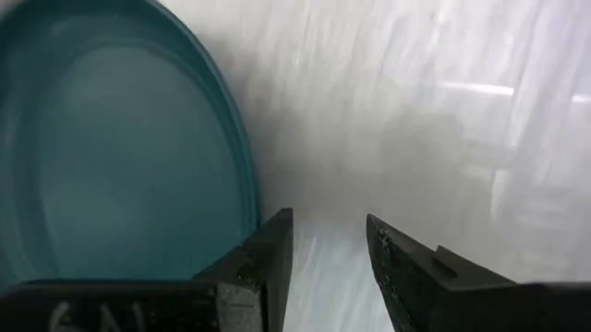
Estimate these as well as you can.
### please estimate depth for the surface at (178, 199)
[A] 13.7 centimetres
[B] 9.3 centimetres
[A] 13.7 centimetres

### How far off is the surface at (163, 226) from the surface at (393, 206)?
[A] 2.3 centimetres
[B] 4.9 centimetres
[C] 10.4 centimetres
[C] 10.4 centimetres

### Estimate how far from the lens the surface at (244, 98) is.
[A] 13.4 centimetres
[B] 7.7 centimetres
[C] 23.5 centimetres
[D] 4.4 centimetres
[A] 13.4 centimetres

